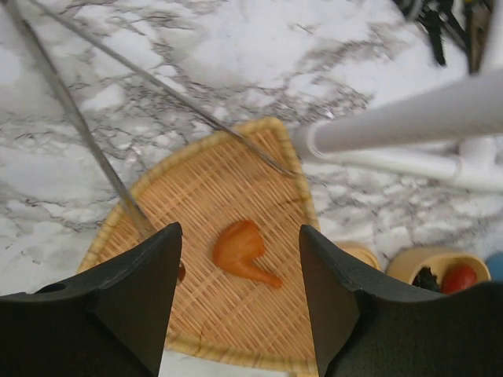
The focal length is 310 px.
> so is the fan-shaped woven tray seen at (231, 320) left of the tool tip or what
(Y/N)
Y
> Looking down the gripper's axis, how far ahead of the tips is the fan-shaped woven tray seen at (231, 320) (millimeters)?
15 millimeters more.
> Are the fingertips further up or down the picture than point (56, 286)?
The fingertips are further up in the picture.
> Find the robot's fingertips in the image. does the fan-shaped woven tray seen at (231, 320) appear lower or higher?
In the image, the fan-shaped woven tray seen at (231, 320) appears lower than the robot's fingertips.
